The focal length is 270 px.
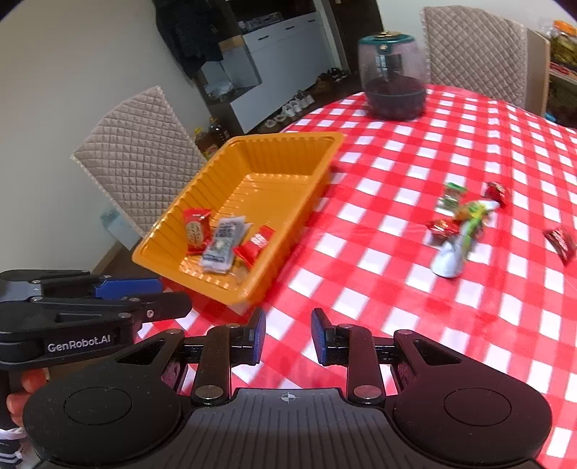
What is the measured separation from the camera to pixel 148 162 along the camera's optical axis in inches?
35.56

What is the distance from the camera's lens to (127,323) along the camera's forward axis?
0.117 meters

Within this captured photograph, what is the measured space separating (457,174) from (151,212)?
3.316ft

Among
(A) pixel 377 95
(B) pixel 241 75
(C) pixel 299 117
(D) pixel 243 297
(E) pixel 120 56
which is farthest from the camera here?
(C) pixel 299 117

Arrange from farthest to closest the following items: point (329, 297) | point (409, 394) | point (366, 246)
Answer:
point (366, 246) > point (329, 297) > point (409, 394)

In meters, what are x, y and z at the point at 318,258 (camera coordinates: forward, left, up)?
(0.312, -0.034, -0.011)

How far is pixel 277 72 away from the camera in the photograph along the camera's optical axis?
83.08 inches

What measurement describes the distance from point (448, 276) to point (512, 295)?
0.078 meters

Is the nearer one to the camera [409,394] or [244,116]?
[409,394]

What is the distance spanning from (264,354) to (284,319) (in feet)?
0.139

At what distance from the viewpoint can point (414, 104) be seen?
1.325ft

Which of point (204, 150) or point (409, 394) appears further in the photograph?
point (204, 150)

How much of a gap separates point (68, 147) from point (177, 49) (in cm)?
111.8

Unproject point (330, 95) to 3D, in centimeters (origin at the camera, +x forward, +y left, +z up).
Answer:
(243.3, -42.6, 158.5)

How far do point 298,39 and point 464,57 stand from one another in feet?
6.822

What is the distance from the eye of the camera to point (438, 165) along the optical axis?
1.128 feet

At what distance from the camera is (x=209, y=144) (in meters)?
2.155

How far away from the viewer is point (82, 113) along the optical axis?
131.1cm

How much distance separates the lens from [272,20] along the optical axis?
2.003 m

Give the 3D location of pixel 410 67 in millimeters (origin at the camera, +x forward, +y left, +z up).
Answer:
(352, -211, 315)

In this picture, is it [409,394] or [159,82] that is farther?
[159,82]

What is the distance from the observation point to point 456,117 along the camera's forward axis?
0.406 meters

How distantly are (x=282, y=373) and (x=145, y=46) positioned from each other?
2.351 m
